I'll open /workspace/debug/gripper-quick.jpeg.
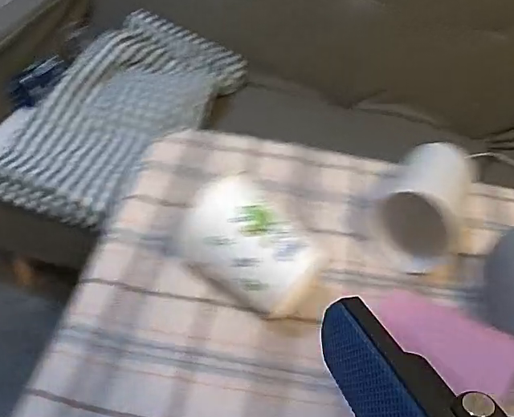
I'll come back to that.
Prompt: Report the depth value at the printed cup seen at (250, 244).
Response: About 11.7 inches from the camera.

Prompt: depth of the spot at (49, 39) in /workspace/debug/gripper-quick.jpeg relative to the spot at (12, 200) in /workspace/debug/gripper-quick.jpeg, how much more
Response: 9.0 inches more distance.

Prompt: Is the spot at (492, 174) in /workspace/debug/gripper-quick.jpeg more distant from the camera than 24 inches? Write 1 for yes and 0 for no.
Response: 1

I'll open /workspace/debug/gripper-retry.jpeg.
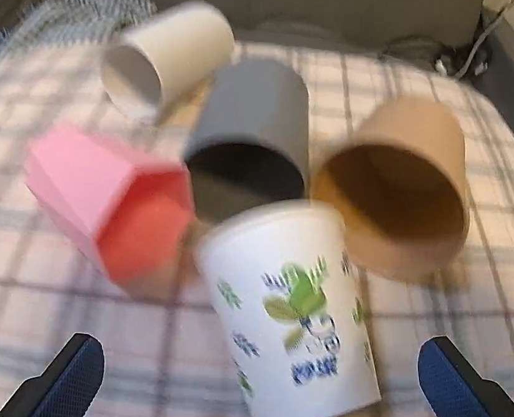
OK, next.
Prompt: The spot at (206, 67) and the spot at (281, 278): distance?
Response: roughly 8.5 inches

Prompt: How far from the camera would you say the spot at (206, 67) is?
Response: 11.6 inches or so.

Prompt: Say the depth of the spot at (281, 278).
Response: It's roughly 5.4 inches from the lens.

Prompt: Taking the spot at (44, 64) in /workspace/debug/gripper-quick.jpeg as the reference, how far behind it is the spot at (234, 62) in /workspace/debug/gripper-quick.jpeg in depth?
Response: Something like 5.8 inches.

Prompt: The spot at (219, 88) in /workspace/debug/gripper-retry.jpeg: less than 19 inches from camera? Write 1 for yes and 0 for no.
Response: 1

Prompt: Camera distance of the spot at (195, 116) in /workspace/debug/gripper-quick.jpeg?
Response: About 31.9 inches from the camera.

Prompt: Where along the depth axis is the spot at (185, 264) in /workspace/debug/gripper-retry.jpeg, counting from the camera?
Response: 8.3 inches.

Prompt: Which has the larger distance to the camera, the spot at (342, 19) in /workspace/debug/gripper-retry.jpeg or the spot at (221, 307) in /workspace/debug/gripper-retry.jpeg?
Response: The spot at (342, 19) in /workspace/debug/gripper-retry.jpeg is further away.

